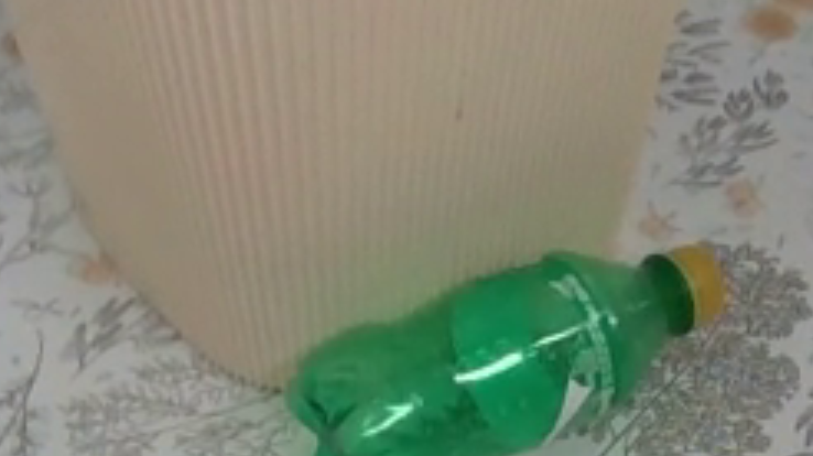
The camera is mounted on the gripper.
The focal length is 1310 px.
Operator: How wide do my fingers need to spread to hold the green plastic bottle? A rough figure will do.
Robot: approximately 0.06 m
Operator: Could you estimate how far the green plastic bottle is from the camera? A rough figure will do.
Robot: approximately 0.43 m
